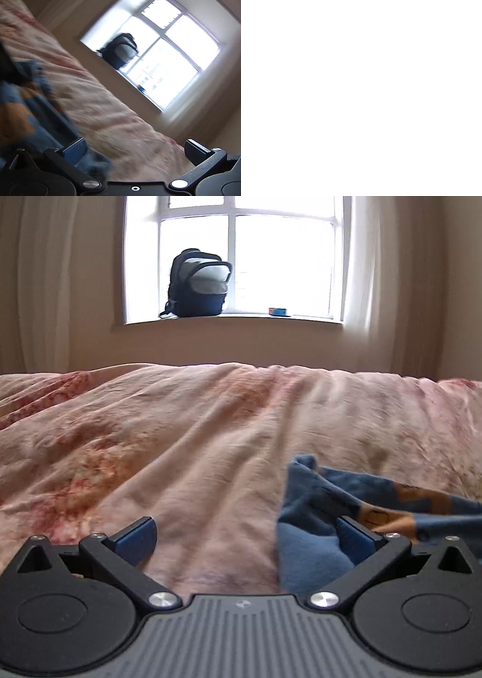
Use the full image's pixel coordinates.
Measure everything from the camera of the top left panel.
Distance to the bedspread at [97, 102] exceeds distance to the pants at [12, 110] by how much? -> I'd say 0.18 meters.
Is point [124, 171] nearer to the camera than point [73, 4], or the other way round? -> Point [124, 171] is nearer.
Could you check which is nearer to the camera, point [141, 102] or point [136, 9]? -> That's point [141, 102].
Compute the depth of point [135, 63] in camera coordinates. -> That's 2.00 meters.
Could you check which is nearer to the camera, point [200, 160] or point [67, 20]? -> Point [200, 160], it seems.
